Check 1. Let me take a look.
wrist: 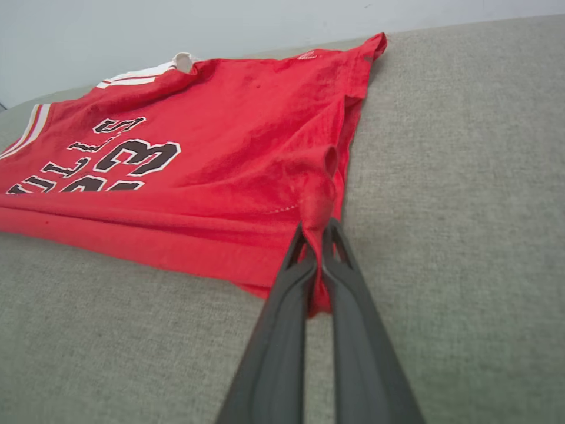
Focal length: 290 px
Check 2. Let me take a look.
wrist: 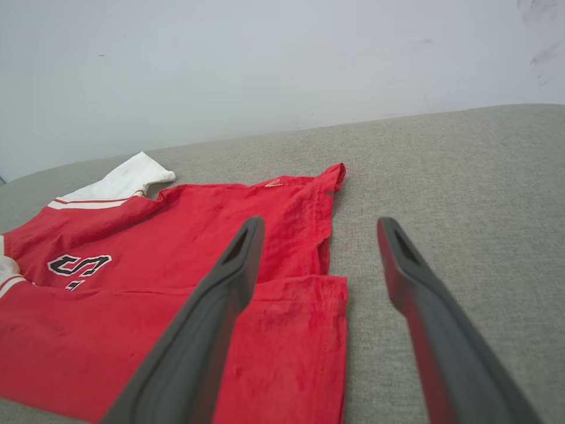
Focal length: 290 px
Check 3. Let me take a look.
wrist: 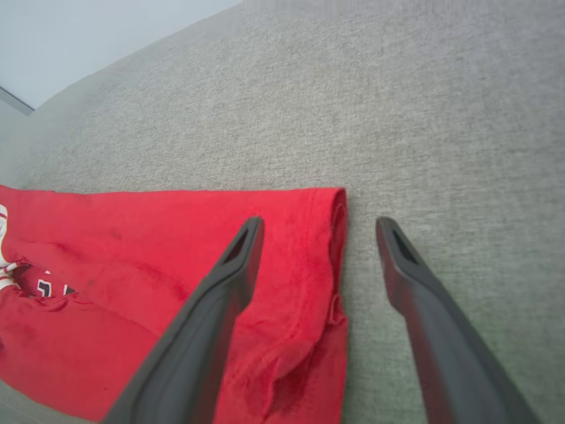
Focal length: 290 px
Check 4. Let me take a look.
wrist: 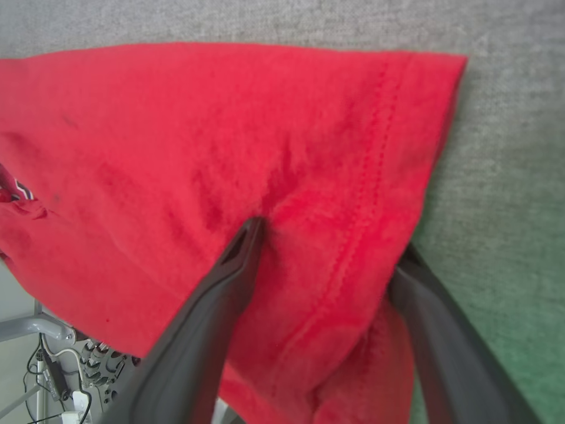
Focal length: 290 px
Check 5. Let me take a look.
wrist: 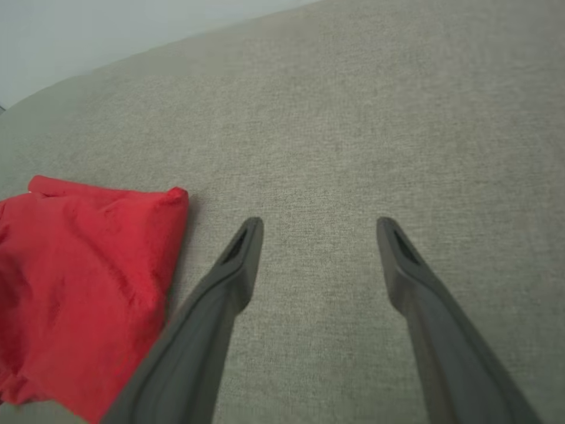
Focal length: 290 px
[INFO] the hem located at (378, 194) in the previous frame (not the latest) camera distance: 0.08 m
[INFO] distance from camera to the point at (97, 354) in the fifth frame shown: 0.20 m
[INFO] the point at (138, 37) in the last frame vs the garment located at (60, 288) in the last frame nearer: the garment located at (60, 288) in the last frame
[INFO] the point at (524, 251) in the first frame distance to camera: 0.12 m
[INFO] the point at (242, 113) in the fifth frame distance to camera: 0.28 m
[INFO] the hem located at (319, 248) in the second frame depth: 0.23 m
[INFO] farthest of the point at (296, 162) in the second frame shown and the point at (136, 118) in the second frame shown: the point at (136, 118) in the second frame shown
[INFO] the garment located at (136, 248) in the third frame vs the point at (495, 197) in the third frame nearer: the point at (495, 197) in the third frame
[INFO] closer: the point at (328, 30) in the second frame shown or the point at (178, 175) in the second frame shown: the point at (178, 175) in the second frame shown
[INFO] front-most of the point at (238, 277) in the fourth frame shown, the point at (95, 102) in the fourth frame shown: the point at (238, 277) in the fourth frame shown
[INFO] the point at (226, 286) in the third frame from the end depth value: 0.08 m
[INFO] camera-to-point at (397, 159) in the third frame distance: 0.15 m
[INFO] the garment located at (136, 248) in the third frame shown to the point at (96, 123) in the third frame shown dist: 0.22 m
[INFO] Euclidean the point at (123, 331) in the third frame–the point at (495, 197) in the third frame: 0.22 m
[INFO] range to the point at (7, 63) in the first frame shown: 0.76 m
